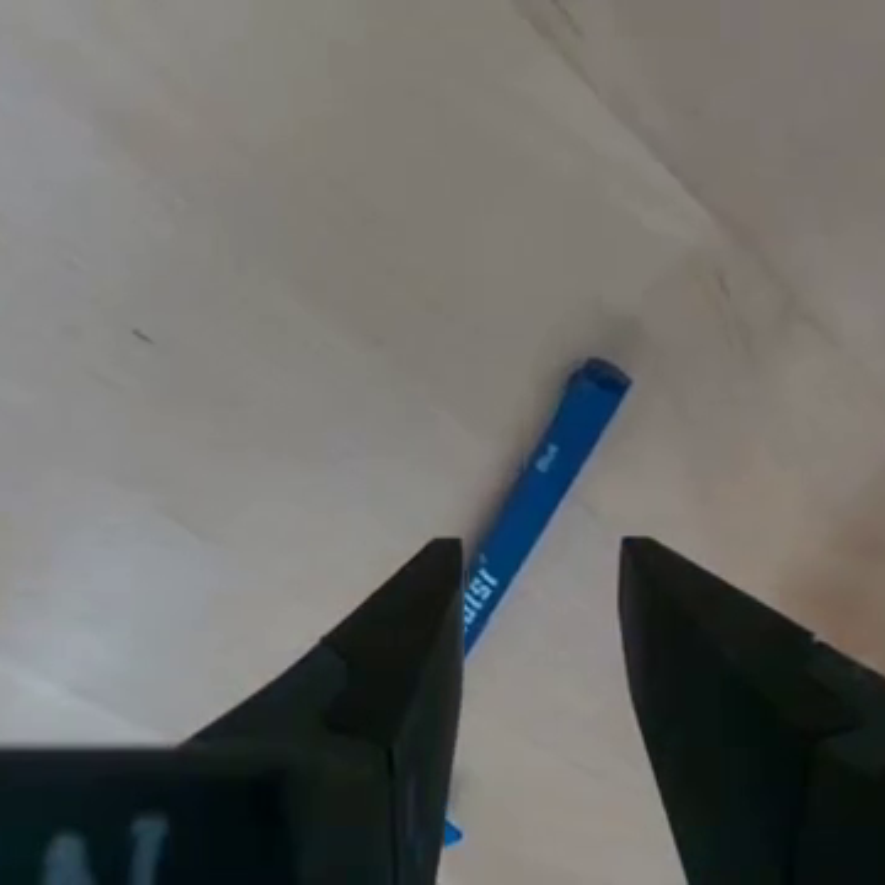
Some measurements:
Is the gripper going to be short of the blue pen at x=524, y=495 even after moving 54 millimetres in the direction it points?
No

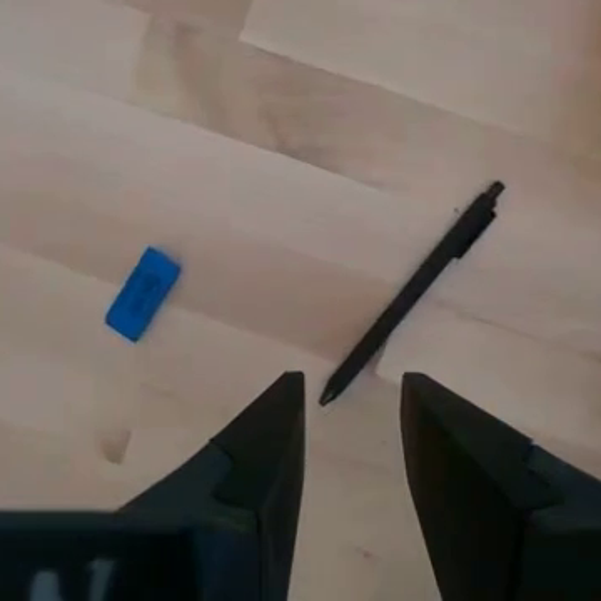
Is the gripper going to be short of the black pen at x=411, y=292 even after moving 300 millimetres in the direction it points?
No

